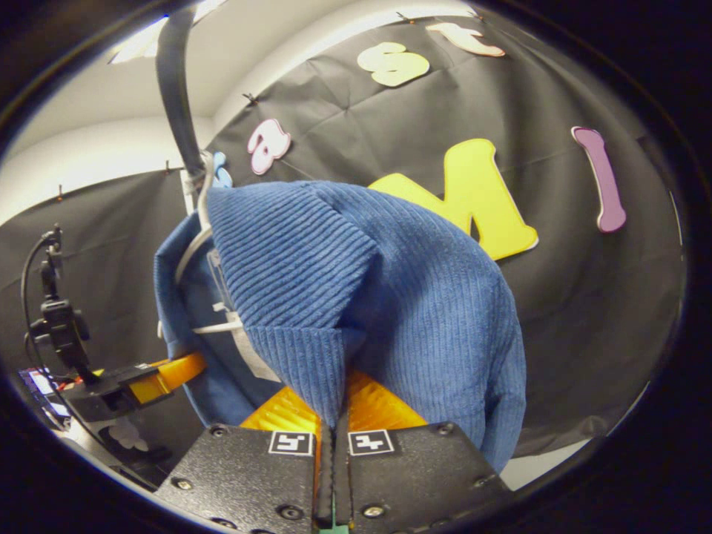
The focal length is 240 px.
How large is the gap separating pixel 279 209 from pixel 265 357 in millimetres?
79

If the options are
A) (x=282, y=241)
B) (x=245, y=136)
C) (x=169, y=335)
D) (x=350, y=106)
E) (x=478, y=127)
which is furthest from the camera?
(x=245, y=136)

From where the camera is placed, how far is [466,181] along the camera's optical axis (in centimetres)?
46.9

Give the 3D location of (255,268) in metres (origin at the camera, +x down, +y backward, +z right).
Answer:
(0.000, -0.099, -0.044)

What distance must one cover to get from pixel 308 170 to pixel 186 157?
1.808 feet

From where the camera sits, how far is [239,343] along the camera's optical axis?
0.675ft

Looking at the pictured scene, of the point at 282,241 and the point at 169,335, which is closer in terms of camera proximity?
the point at 282,241

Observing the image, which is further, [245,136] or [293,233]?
[245,136]

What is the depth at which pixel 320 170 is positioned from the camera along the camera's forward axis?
634 millimetres

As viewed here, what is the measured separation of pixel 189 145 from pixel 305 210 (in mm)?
140

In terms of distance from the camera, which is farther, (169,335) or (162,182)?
(162,182)

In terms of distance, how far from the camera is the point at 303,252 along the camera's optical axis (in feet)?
0.340

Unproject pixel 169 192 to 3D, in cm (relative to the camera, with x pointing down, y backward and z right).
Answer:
(-46.6, -91.9, -97.4)

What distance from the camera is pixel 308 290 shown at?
0.098m

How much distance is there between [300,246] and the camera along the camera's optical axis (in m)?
0.104

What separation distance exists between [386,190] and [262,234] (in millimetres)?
506

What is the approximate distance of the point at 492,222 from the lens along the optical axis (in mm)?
460

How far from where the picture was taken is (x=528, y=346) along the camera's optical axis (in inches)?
17.80

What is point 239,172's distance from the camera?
2.760 feet

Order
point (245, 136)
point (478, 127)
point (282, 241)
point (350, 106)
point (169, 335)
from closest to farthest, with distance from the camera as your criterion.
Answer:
1. point (282, 241)
2. point (169, 335)
3. point (478, 127)
4. point (350, 106)
5. point (245, 136)

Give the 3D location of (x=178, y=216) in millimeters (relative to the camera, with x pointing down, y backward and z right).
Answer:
(-288, -902, -856)

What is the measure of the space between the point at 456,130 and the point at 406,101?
179mm

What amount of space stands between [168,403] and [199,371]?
107.8 centimetres
